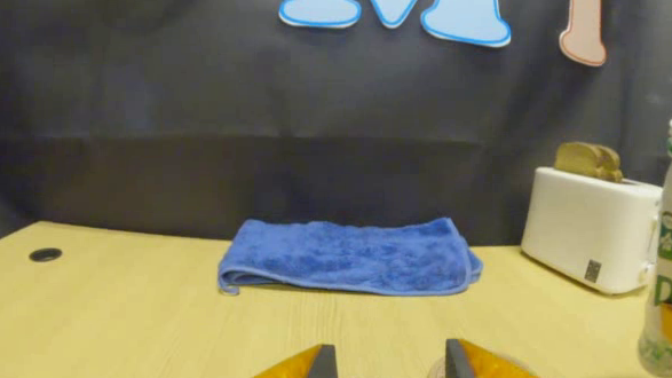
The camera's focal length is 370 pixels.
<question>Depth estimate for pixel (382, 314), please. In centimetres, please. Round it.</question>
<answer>38</answer>
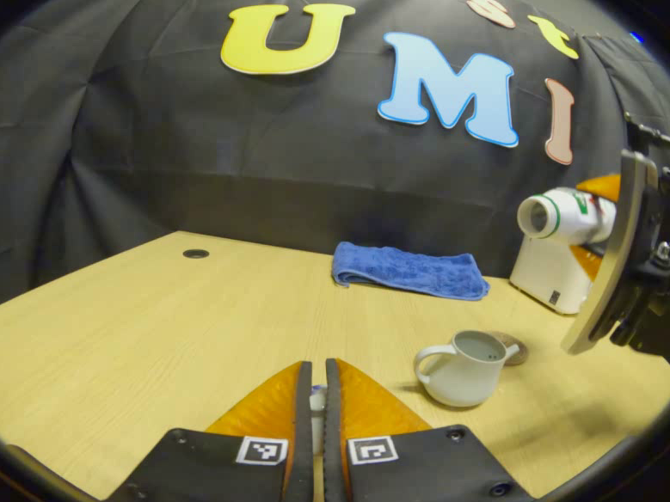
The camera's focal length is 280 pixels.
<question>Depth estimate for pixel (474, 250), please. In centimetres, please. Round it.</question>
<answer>65</answer>
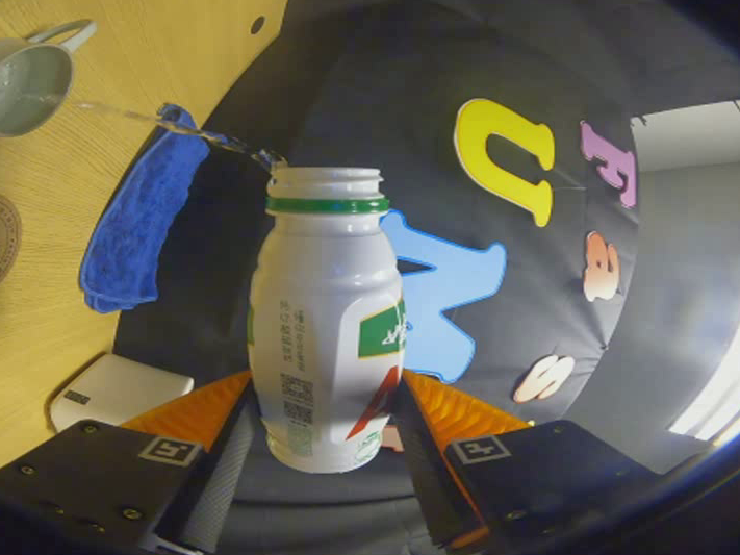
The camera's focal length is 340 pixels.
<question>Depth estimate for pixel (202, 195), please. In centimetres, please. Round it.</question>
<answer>44</answer>
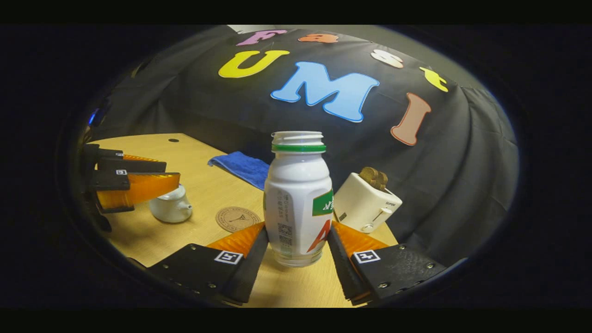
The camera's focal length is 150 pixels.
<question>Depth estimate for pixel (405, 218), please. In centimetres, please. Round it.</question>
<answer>51</answer>
